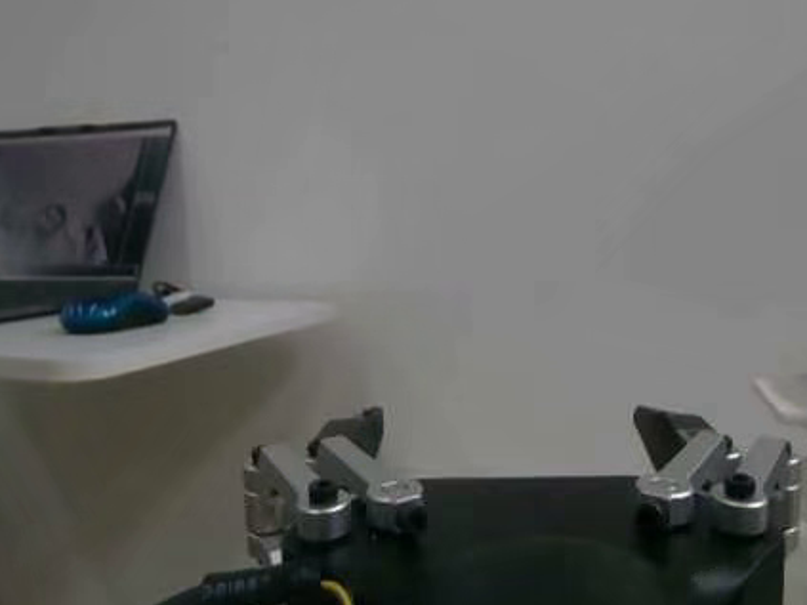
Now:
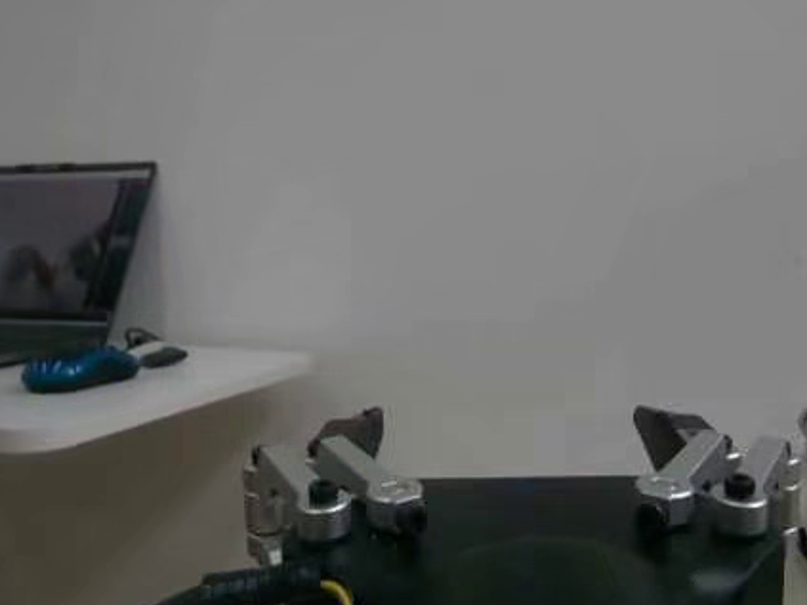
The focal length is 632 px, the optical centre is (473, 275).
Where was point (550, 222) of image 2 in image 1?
[566, 167]
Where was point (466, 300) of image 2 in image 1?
[484, 247]
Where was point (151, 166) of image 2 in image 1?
[171, 125]
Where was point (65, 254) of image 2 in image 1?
[92, 212]
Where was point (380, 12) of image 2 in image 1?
out of view
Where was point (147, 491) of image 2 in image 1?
[179, 441]
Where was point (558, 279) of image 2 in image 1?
[574, 224]
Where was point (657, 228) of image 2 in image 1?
[673, 170]
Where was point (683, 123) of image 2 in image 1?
[699, 63]
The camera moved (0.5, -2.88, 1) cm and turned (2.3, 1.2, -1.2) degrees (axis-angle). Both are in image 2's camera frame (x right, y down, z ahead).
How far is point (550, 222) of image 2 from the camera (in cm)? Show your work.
Same point in image 1: (566, 167)
Lens distortion: small
Corrected for the turn = (566, 167) rotated by (-2.3, -1.2, 1.2) degrees = (554, 195)
Parallax in y = 195 - 222 = -27 px
Pixels from centre = 195 - 275 = -80 px
Depth = (focal length · move down - pixels from centre · move ahead) / parallax = (632 · (-2.88) - (-80) · 1) / (-27) = (-1820.16 - (-80)) / (-27) = -1740.16 / (-27) = 64.5 cm
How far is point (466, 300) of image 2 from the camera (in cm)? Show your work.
Same point in image 1: (484, 247)
Lens distortion: small
Corrected for the turn = (484, 247) rotated by (-2.3, -1.2, 1.2) degrees = (471, 272)
Parallax in y = 272 - 300 = -28 px
Pixels from centre = 272 - 275 = -3 px
Depth = (focal length · move down - pixels from centre · move ahead) / parallax = (632 · (-2.88) - (-3) · 1) / (-28) = (-1820.16 - (-3)) / (-28) = -1817.16 / (-28) = 64.9 cm
